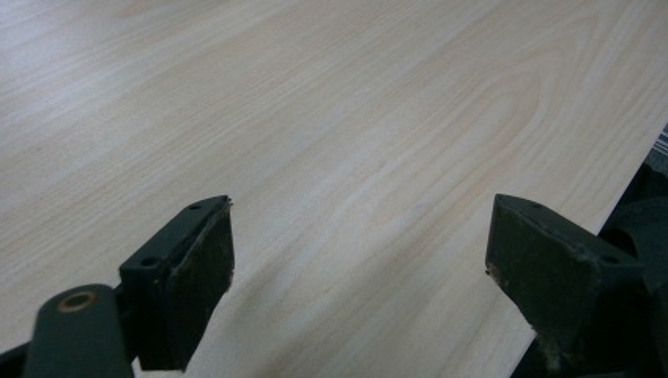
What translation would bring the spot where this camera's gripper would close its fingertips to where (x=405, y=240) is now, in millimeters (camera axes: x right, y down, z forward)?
(17, 12, 16)

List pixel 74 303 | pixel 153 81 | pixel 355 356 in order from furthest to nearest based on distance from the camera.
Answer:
pixel 153 81 > pixel 355 356 > pixel 74 303

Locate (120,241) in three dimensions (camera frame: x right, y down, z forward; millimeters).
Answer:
(-77, 19, 122)

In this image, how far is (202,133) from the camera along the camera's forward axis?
0.489 ft

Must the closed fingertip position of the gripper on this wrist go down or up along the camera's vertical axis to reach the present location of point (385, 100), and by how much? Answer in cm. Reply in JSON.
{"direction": "up", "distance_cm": 5.1}

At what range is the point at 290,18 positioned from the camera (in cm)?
19.3

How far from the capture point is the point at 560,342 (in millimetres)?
70

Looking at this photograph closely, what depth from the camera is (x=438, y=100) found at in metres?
0.17

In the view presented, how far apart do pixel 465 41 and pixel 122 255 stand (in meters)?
0.20

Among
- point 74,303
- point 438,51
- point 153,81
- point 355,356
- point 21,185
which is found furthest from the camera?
point 438,51

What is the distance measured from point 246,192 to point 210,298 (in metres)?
0.06

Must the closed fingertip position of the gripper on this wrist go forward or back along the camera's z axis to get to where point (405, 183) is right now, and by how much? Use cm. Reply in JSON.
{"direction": "forward", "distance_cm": 2.9}

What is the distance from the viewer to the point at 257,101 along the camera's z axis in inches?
6.30

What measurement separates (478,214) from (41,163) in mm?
177

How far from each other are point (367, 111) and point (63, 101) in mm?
138

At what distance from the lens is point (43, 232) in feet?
0.40

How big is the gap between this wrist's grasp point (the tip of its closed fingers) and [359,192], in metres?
0.03

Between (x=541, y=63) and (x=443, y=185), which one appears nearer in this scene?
(x=443, y=185)

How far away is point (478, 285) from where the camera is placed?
0.12m

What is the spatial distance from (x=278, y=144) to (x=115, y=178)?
0.216ft

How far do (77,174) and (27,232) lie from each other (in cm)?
2.7

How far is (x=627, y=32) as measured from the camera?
0.20 metres

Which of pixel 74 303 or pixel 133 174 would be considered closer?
pixel 74 303

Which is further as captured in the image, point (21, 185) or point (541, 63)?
point (541, 63)

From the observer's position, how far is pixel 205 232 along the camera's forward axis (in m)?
0.08

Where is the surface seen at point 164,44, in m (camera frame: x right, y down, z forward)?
(-0.088, -0.075, 0.176)

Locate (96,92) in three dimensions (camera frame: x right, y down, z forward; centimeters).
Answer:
(-11.0, -4.5, 15.7)
